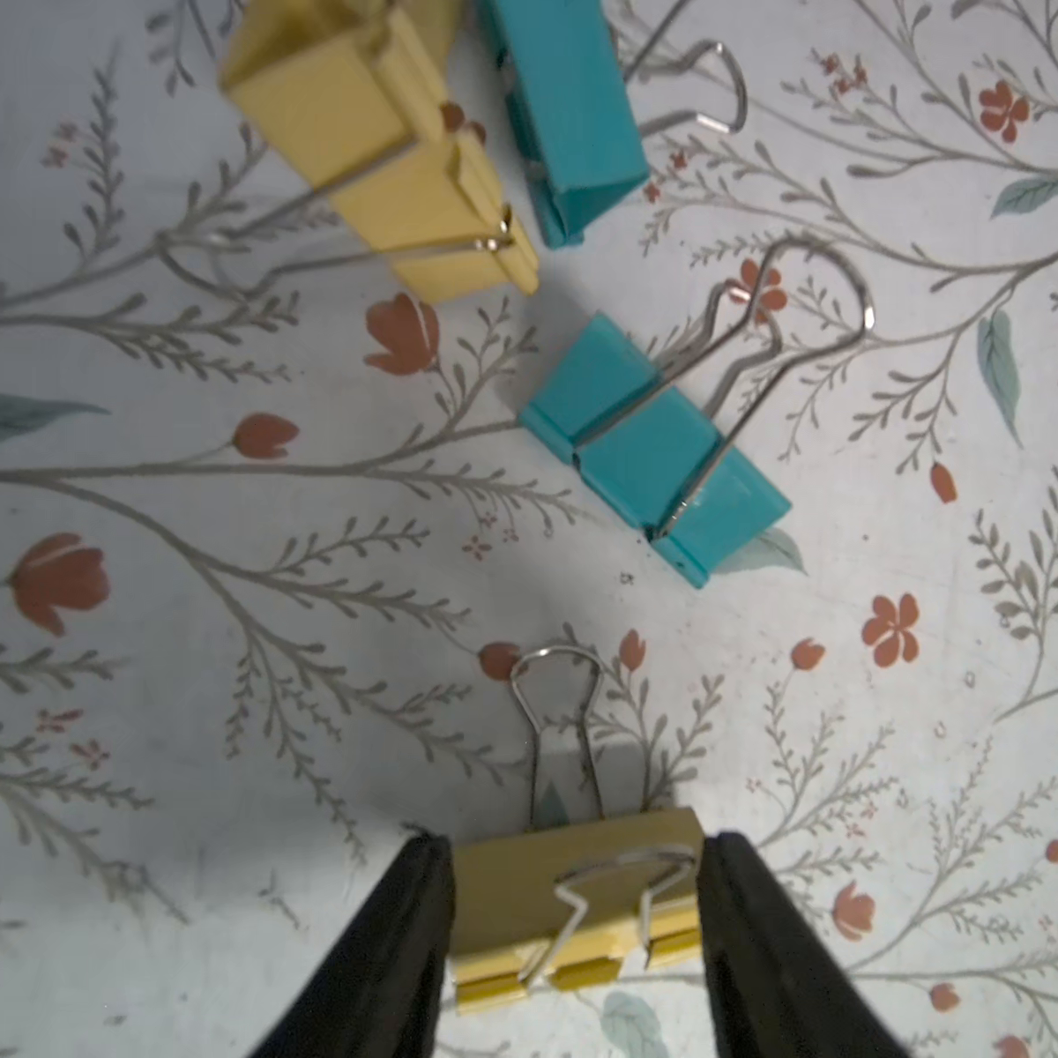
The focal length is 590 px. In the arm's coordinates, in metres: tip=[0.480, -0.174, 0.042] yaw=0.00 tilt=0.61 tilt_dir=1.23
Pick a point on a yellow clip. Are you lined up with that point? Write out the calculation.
Yellow clip: pixel (573, 915)
Spot straight below the gripper: (548, 827)
Offset right in the image ≈ 0.002 m
Offset up in the image ≈ -0.011 m
Image right, in the arm's axes = (cos(yaw), sin(yaw)) = (cos(0.00), sin(0.00)) = (1.000, 0.000)
Image up, in the arm's axes = (-sin(yaw), cos(yaw)) = (0.000, 1.000)
Move = offset right × image right + offset up × image up = 0.002 × (1.000, 0.000) + (-0.011) × (0.000, 1.000) = (0.002, -0.011) m
New position = tip + move = (0.480, -0.174) + (0.002, -0.011) = (0.482, -0.185) m
Distance to move = √(0.002² + (-0.011)²) = 0.011 m
Lined up (within 0.02 m)? 0.011 < 0.02, so yes
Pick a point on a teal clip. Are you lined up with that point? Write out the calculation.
Teal clip: pixel (645, 448)
Spot straight below the gripper: (548, 827)
Offset right in the image ≈ 0.018 m
Offset up in the image ≈ 0.067 m
Image right, in the arm's axes = (cos(yaw), sin(yaw)) = (cos(0.00), sin(0.00)) = (1.000, 0.000)
Image up, in the arm's axes = (-sin(yaw), cos(yaw)) = (0.000, 1.000)
Move = offset right × image right + offset up × image up = 0.018 × (1.000, 0.000) + 0.067 × (0.000, 1.000) = (0.018, 0.067) m
New position = tip + move = (0.480, -0.174) + (0.018, 0.067) = (0.498, -0.107) m
Distance to move = √(0.018² + 0.067²) = 0.069 m
Lined up (within 0.02 m)? 0.069 ≥ 0.02, so no
